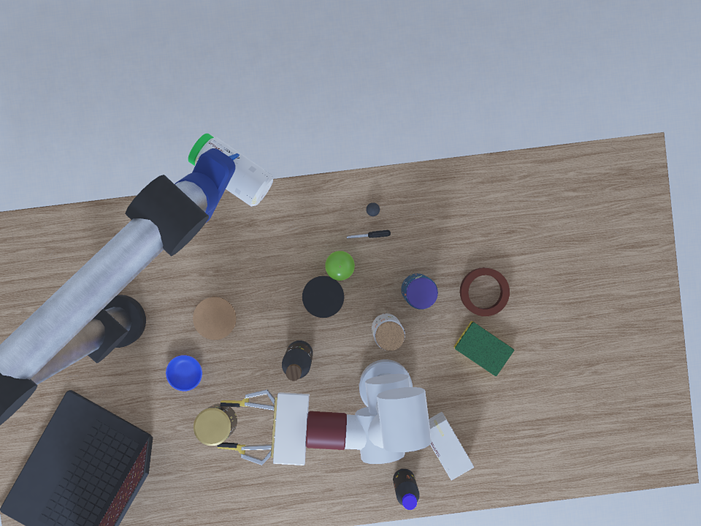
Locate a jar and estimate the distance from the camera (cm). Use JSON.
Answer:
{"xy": [388, 332], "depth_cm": 159.5}

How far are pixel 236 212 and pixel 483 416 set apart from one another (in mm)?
720

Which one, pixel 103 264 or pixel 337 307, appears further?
pixel 337 307

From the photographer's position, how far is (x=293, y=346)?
1.65 m

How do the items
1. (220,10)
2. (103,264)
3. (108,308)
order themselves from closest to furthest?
(103,264)
(108,308)
(220,10)

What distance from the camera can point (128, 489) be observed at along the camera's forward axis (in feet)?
5.30

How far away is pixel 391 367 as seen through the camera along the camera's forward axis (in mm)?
1705

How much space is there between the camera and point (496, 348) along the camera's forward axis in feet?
5.63

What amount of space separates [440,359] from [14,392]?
0.94 metres

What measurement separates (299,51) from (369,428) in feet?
4.98

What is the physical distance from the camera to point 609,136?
2.65m

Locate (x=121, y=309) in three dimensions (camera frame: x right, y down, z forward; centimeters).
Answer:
(-49.7, 10.1, 167.8)

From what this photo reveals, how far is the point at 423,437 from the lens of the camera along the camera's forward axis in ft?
4.58

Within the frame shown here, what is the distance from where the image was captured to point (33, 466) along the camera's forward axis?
1.73m

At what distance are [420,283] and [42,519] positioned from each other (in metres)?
1.00

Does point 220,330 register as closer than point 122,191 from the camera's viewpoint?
Yes

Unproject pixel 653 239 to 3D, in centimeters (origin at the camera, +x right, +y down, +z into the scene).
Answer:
(67.9, -5.3, 173.5)

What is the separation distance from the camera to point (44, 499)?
1731 mm
